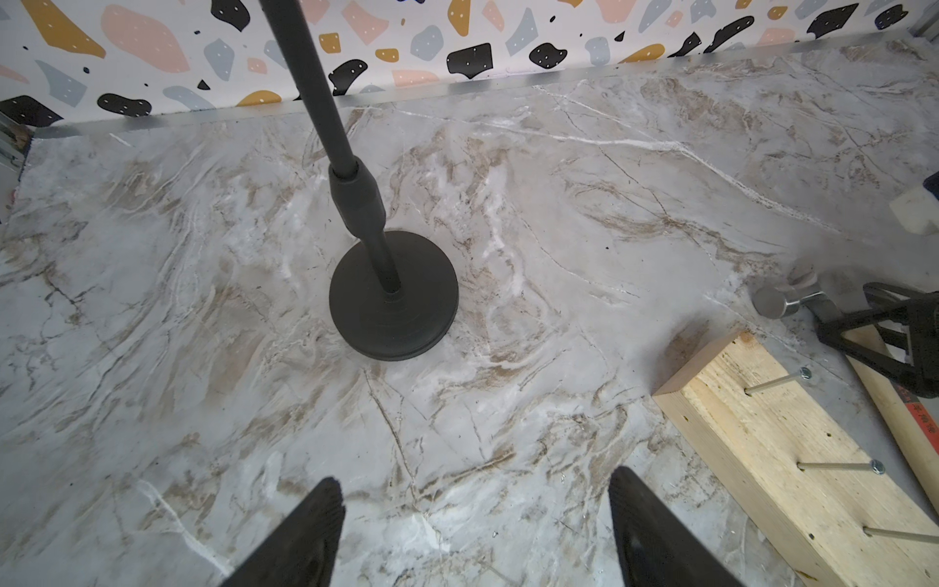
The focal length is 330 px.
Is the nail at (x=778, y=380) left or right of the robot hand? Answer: Right
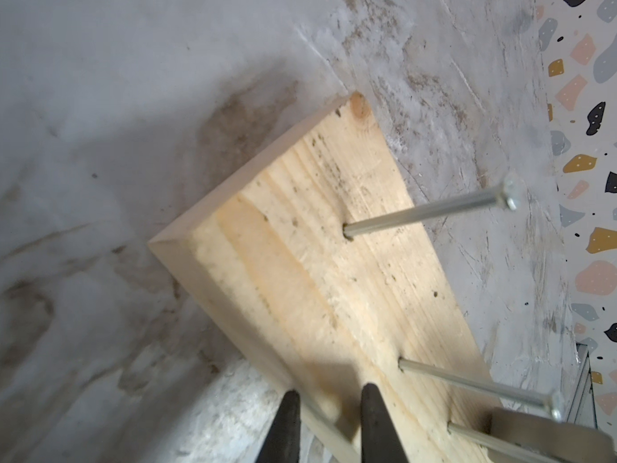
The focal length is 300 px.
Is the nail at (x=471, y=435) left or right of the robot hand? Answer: Right
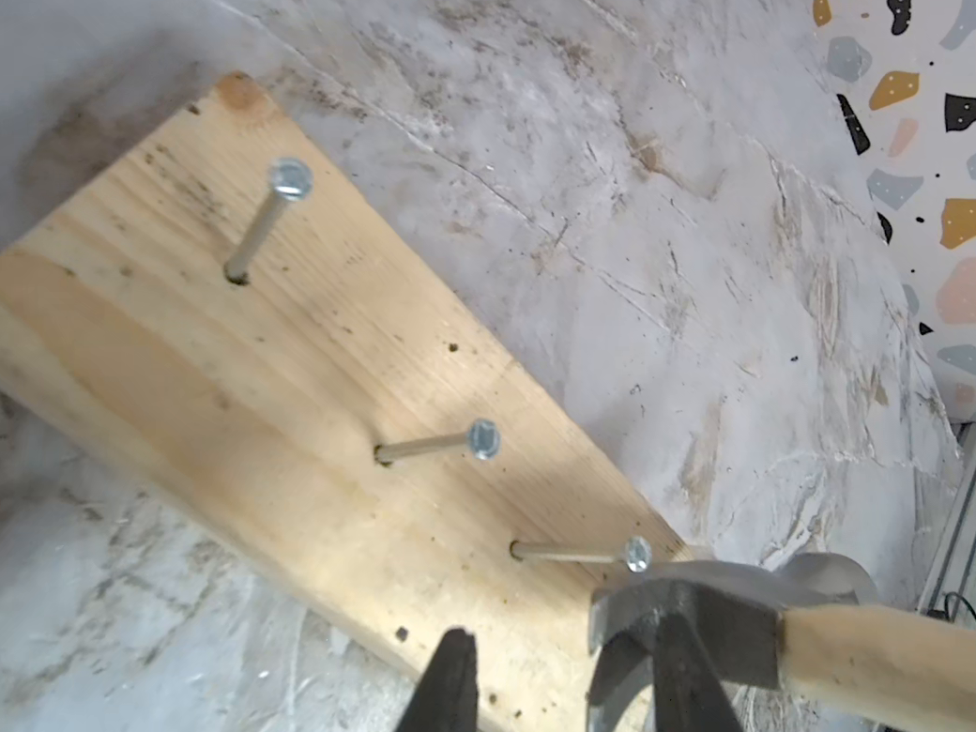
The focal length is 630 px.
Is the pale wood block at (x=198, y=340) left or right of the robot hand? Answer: Left
